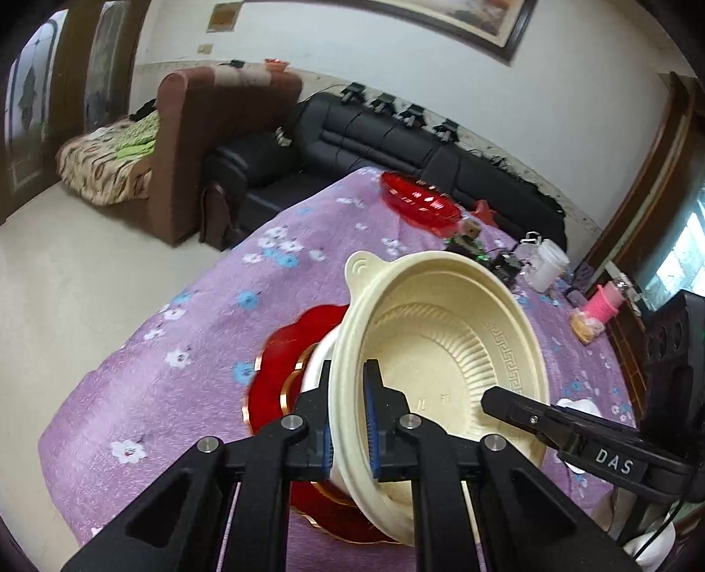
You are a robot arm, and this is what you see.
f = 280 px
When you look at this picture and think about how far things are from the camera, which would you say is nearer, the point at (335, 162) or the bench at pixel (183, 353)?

bench at pixel (183, 353)

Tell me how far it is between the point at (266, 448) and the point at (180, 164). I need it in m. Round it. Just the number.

1.31

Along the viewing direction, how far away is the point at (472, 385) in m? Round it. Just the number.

0.16

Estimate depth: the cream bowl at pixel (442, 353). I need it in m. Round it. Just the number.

0.16

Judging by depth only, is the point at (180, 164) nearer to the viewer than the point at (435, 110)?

yes

